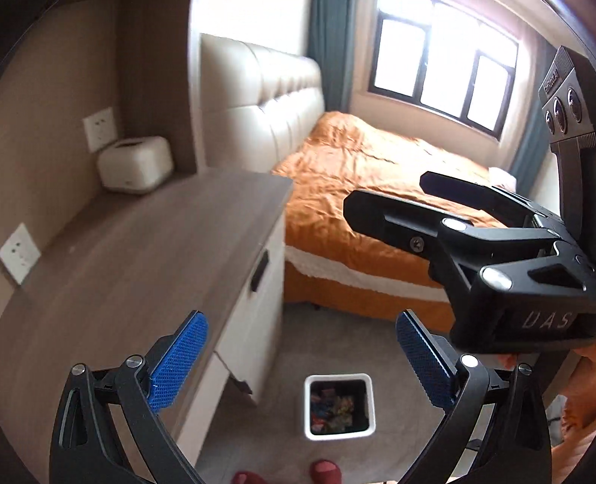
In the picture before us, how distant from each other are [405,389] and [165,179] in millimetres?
1161

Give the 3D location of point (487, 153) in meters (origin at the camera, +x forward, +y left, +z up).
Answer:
(1.766, -2.073, 0.994)

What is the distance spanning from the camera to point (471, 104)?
161.2 centimetres

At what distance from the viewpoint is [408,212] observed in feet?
0.26

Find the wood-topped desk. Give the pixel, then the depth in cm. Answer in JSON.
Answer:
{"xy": [130, 254], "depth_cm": 26.4}

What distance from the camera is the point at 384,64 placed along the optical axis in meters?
1.70

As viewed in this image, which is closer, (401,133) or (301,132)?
(301,132)

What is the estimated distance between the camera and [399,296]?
0.80 metres

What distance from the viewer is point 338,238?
0.75 metres

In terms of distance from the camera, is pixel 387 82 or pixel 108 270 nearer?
pixel 108 270

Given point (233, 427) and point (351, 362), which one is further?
point (351, 362)

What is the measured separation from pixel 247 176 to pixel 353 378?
2.064 ft

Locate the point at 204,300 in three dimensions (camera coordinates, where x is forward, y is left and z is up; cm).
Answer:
(22.9, 10.1, -6.2)

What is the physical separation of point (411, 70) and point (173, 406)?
2.72m

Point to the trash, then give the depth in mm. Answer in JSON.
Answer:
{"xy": [331, 407], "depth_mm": 678}

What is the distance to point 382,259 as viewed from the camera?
737 millimetres

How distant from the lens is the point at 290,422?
70.4 cm

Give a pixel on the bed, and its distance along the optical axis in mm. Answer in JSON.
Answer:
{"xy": [369, 167], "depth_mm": 1161}

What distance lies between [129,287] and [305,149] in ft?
3.97

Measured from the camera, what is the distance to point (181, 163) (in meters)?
0.43
